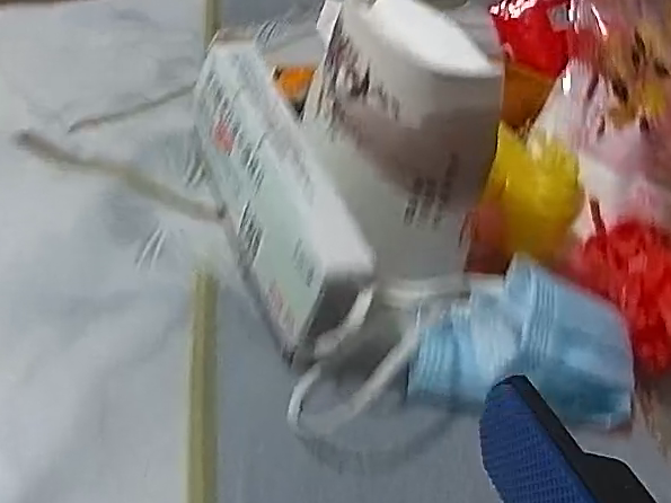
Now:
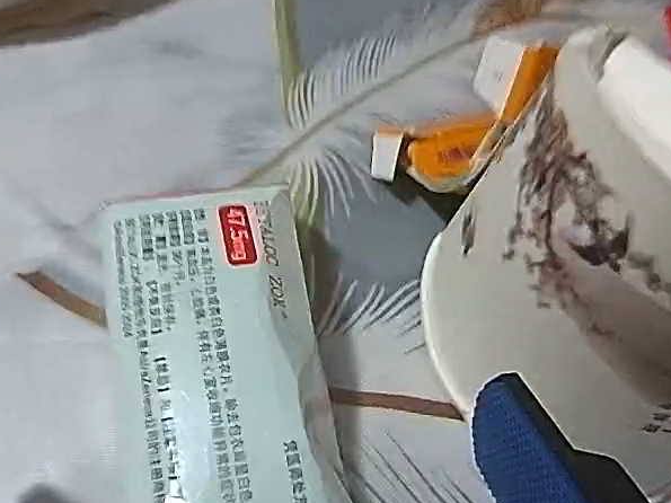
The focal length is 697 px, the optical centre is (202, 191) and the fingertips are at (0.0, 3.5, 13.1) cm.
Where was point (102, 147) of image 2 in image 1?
[73, 71]
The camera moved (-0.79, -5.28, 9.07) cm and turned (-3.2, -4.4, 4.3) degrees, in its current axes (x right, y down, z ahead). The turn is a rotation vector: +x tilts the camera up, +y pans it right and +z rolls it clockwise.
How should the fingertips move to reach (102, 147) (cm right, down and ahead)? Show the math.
Same point in image 1: (73, 71)
Lens distortion: small
With the camera's turn undone = (73, 71) rotated by (3.2, 4.4, -4.3) degrees = (117, 40)
Shift in y = 40 - 147 = -107 px
Pixels from centre = 40 - 191 = -151 px
Depth = (focal length * move down - pixels from centre * move ahead) / shift = (697 * (-5.28) - (-151) * 9.07) / (-107) = (-3680.16 - (-1369.57)) / (-107) = -2310.59 / (-107) = 21.6 cm
Right of the camera = (x - centre x) * depth / focal length = (102 - 202) * 21.6 / 697 = -3.1 cm
Down from the camera = (y - centre y) * depth / focal length = (147 - 191) * 21.6 / 697 = -1.4 cm
From the fingertips = (right, down, depth) - fingertips = (-3.1, -1.4, 21.6) - (0.0, 3.5, 13.1) = (-3.1, -4.9, 8.5) cm
Between the fingers? no
